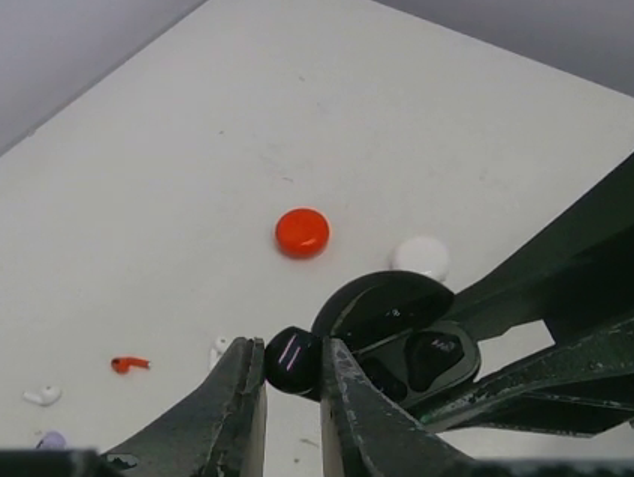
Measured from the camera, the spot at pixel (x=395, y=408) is 9.6 cm away.
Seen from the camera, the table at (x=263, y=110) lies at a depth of 65.3 cm.
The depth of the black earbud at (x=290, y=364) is 14.3 cm.
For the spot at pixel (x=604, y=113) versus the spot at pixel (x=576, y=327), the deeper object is the spot at pixel (x=604, y=113).
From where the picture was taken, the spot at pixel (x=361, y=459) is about 7.3 cm away.
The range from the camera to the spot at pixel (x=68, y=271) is 54.0 cm.
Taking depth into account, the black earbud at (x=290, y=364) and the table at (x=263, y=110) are 54.1 cm apart.
